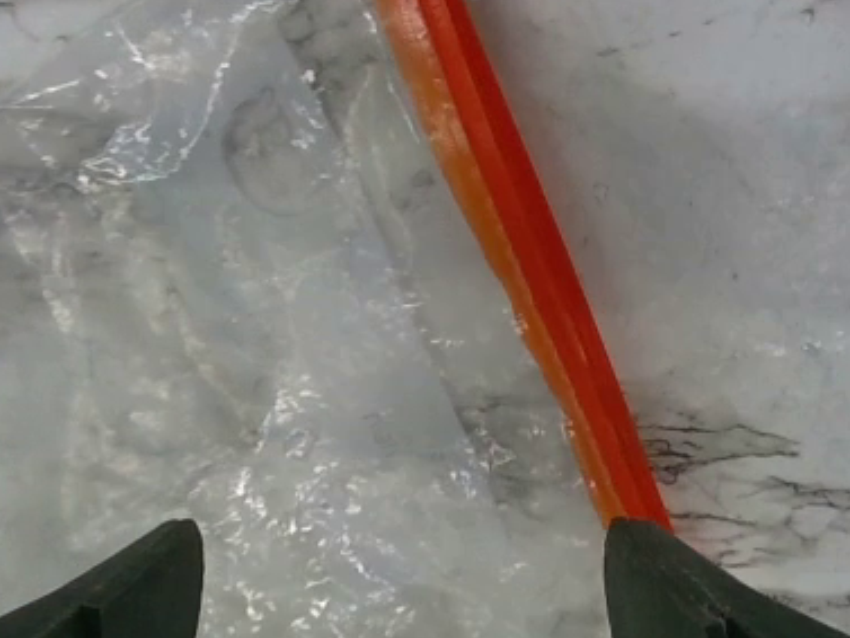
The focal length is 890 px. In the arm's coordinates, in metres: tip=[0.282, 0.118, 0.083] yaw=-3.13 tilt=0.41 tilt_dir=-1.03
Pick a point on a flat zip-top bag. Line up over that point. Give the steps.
Flat zip-top bag: pixel (125, 377)
Going straight down, the gripper lands at: (470, 359)
Gap right in the picture ≈ -0.089 m
Gap up in the picture ≈ -0.013 m
Picture right, in the arm's axes = (cos(yaw), sin(yaw)) = (cos(-3.13), sin(-3.13)) = (-1.000, -0.012)
Picture up, in the arm's axes = (-sin(yaw), cos(yaw)) = (0.012, -1.000)
Move = gap right · picture right + gap up · picture up = -0.089 · (-1.000, -0.012) + (-0.013) · (0.012, -1.000) = (0.089, 0.014) m
New position = tip + move = (0.282, 0.118) + (0.089, 0.014) = (0.371, 0.132) m
Length of the move = √(0.089² + 0.014²) = 0.090 m
Lined up before moving (within 0.02 m)? 0.090 ≥ 0.02, so no
